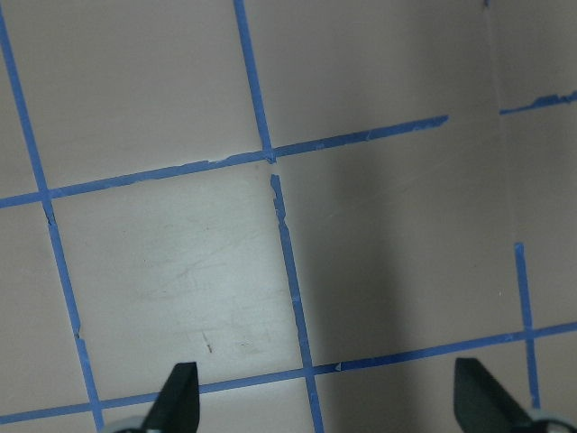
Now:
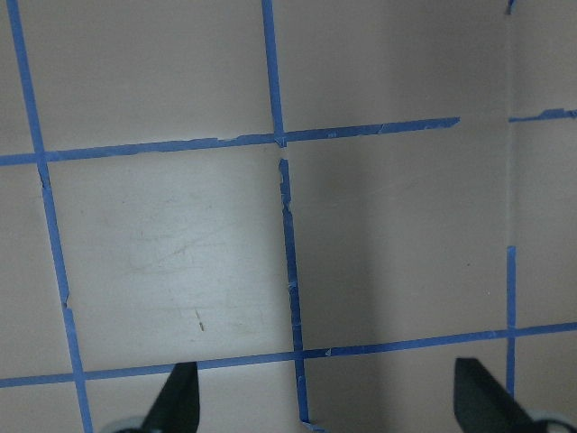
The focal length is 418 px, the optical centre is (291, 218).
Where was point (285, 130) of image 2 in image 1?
[273, 146]
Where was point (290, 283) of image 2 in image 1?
[293, 298]
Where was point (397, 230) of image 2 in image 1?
[396, 236]
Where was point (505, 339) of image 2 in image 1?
[523, 341]
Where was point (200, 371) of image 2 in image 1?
[211, 393]
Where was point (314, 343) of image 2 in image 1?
[323, 358]
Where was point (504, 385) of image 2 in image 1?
[530, 390]
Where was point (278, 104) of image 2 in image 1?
[263, 122]
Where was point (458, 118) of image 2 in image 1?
[446, 116]
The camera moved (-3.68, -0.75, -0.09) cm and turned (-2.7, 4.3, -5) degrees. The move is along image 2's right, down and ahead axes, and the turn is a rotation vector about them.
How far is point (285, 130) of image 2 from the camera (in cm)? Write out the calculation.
Match in image 1: (273, 146)
Lens distortion: small
With the camera's turn undone = (273, 146) rotated by (2.7, -4.3, 5) degrees = (248, 122)
Parallax in x = 248 − 285 = -37 px
Pixels from centre = 248 − 291 = -43 px
Depth = (focal length × move right − pixels from centre × move ahead) ÷ parallax = (418 × (-3.68) − (-43) × (-0.09)) ÷ (-37) = (-1538.24 − 3.87) ÷ (-37) = -1542.11 ÷ (-37) = 41.7 cm
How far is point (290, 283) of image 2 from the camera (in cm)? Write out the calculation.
Match in image 1: (293, 298)
Lens distortion: small
With the camera's turn undone = (293, 298) rotated by (2.7, -4.3, 5) degrees = (256, 276)
Parallax in x = 256 − 290 = -34 px
Pixels from centre = 256 − 291 = -35 px
Depth = (focal length × move right − pixels from centre × move ahead) ÷ parallax = (418 × (-3.68) − (-35) × (-0.09)) ÷ (-34) = (-1538.24 − 3.15) ÷ (-34) = -1541.39 ÷ (-34) = 45.3 cm
